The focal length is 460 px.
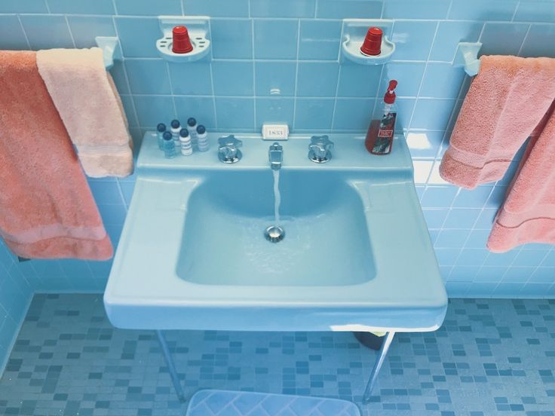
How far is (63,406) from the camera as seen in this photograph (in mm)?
1685

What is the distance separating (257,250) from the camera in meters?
1.31

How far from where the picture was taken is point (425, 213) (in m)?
1.57

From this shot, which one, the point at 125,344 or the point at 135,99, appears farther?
the point at 125,344

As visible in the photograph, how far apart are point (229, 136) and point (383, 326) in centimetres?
65

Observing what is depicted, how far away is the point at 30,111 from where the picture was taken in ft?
3.71

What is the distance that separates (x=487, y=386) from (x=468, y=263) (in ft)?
1.58

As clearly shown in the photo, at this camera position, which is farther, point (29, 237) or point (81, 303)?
point (81, 303)

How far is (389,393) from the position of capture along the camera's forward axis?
174cm

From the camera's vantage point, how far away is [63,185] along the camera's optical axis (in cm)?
131

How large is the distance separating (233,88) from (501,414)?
1.53 m

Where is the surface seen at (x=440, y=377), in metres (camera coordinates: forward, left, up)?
(1.79, -0.64, -0.67)

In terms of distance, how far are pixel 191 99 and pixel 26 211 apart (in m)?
0.62

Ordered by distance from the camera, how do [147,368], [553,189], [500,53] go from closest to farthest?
[500,53], [553,189], [147,368]

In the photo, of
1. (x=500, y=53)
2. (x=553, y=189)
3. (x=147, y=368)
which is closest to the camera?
(x=500, y=53)

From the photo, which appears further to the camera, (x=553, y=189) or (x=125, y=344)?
(x=125, y=344)

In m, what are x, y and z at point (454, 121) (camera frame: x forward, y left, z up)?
(1.28, -0.50, 0.24)

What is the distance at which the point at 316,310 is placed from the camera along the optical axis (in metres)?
0.97

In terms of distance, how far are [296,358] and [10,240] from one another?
112 cm

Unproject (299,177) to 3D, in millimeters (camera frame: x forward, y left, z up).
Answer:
(1271, -62, 85)

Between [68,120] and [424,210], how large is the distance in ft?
3.72

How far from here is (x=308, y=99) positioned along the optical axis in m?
1.23

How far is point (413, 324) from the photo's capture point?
1.01 m
